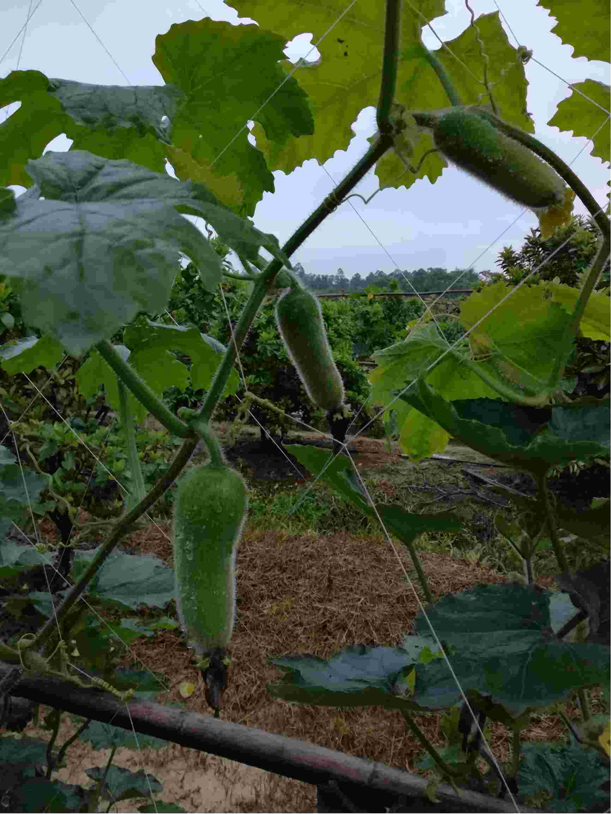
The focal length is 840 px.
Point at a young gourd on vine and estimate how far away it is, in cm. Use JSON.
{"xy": [209, 562], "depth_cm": 51.6}
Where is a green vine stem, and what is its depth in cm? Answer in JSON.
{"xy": [215, 386], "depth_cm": 50.5}
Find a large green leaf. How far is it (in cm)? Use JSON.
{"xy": [230, 97], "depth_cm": 62.3}
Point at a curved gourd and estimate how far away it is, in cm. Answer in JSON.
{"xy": [498, 159], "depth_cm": 48.8}
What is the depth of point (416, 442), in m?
0.73
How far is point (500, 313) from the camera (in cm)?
61.7
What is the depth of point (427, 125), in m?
0.50
